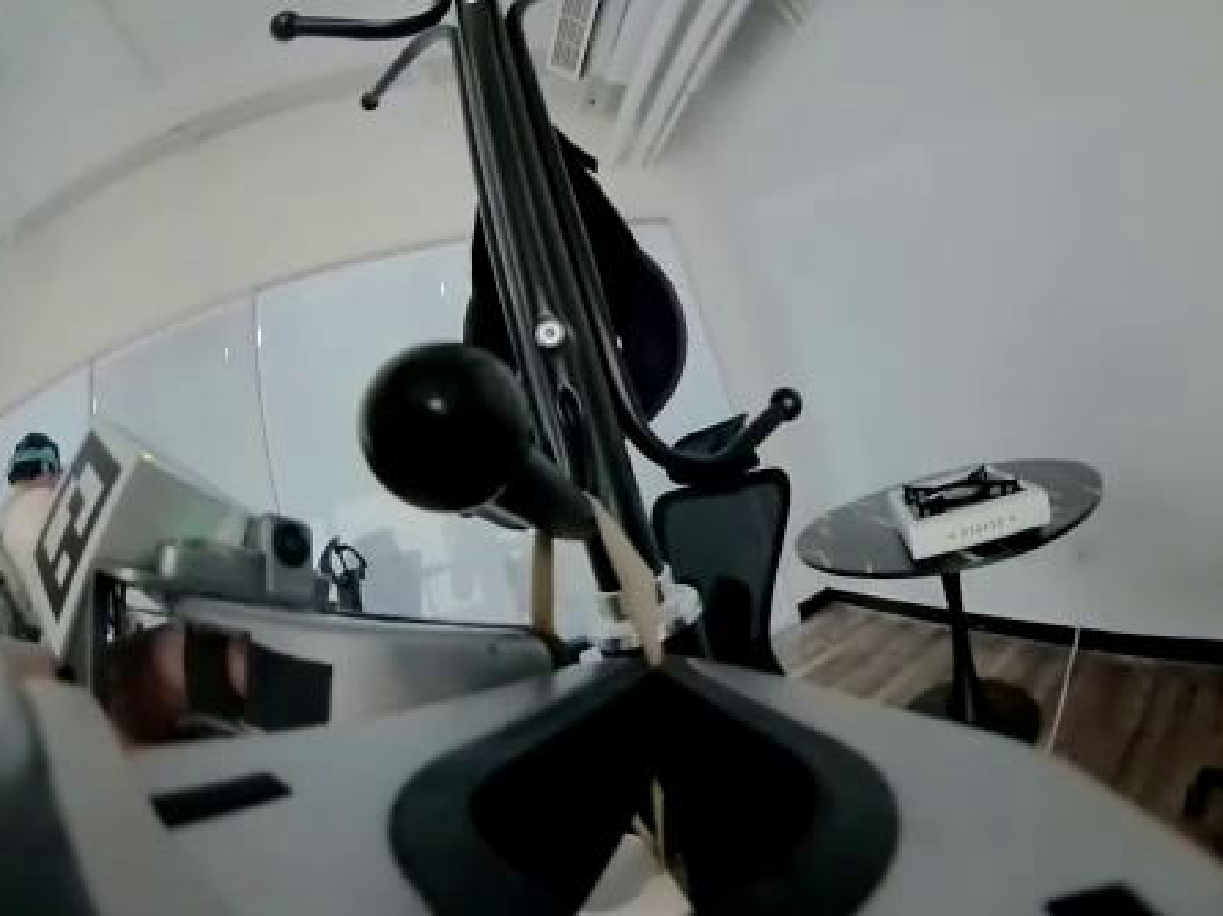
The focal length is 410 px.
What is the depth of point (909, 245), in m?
1.271
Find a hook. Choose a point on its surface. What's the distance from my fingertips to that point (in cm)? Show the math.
Where the fingertips would meet: pixel (621, 648), depth ≈ 10.7 cm
Hook: pixel (448, 431), depth ≈ 4.9 cm
Forward = object depth - fingertip depth = 4.9 - 10.7 = -5.8 cm
Right of the fingertips ≈ -1.8 cm
Down from the fingertips ≈ -5.6 cm
Straight-line distance = sqrt(forward^2 + right^2 + down^2) = sqrt((-5.8)^2 + (-1.8)^2 + (-5.6)^2) = 8.3 cm
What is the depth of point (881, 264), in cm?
140.1
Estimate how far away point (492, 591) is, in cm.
166.1
